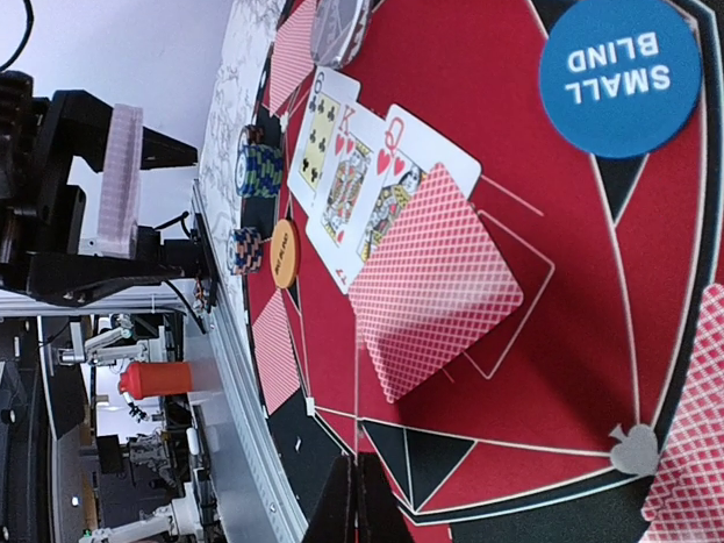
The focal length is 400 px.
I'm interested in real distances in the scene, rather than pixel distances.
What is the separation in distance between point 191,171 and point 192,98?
0.150 metres

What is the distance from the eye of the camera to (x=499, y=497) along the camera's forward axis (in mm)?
119

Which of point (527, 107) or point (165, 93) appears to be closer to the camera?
point (527, 107)

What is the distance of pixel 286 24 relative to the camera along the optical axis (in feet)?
0.951

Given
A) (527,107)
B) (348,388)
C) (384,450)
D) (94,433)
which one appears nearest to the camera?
(527,107)

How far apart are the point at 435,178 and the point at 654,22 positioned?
0.314 ft

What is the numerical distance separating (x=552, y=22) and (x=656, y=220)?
6.8 cm

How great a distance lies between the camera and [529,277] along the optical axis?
11.3cm

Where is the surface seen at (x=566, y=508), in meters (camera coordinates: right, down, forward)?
(0.062, 0.071, 0.096)

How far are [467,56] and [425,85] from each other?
0.025m

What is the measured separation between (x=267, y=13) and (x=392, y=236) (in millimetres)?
328

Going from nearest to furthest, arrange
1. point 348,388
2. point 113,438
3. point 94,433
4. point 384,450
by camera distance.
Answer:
1. point 384,450
2. point 348,388
3. point 113,438
4. point 94,433

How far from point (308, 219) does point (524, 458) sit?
18.4 centimetres

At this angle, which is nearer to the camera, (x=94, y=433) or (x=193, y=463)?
(x=193, y=463)

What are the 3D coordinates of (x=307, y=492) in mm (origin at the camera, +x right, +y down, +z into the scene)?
(-39, 161, 262)

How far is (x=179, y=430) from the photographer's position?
2946 mm

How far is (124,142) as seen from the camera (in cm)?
14.2

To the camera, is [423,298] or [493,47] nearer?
[493,47]

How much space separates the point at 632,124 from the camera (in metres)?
0.079

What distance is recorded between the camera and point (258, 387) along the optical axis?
34.8 centimetres

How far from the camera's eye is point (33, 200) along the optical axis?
5.55 inches

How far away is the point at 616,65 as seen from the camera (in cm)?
8.0

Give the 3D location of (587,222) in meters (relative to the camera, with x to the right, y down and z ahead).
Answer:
(0.061, -0.013, 0.096)
